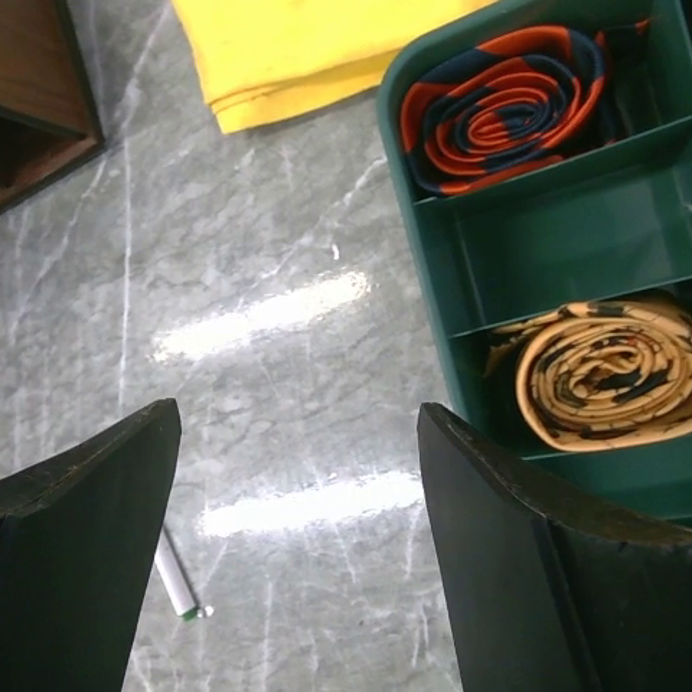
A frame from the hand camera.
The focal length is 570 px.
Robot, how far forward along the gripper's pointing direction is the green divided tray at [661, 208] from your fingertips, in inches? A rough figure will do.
6 inches more.
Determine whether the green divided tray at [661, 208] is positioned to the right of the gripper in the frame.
Yes.
